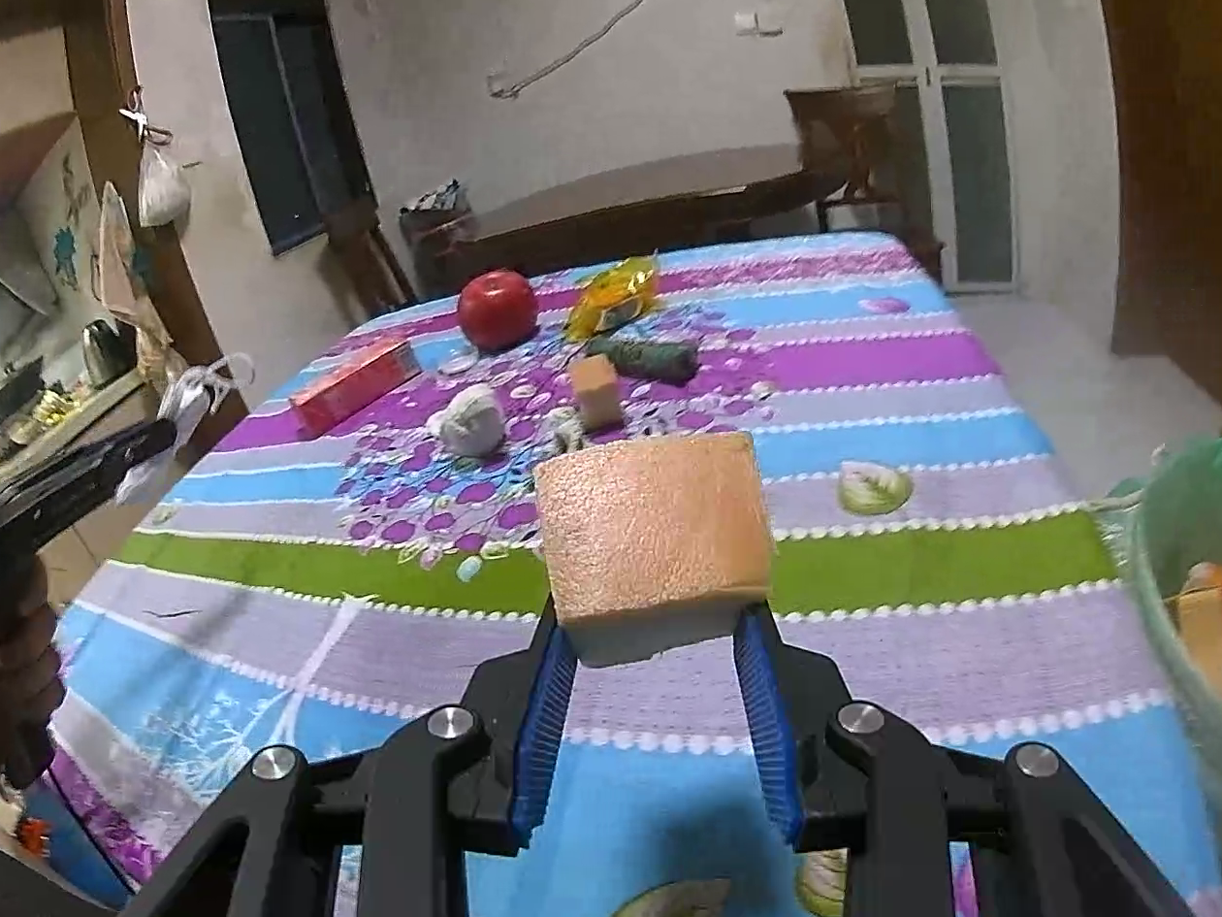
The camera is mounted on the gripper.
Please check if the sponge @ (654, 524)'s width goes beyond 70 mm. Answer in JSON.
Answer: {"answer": false}
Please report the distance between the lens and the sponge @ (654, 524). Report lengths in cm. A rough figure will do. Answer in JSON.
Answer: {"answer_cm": 11}
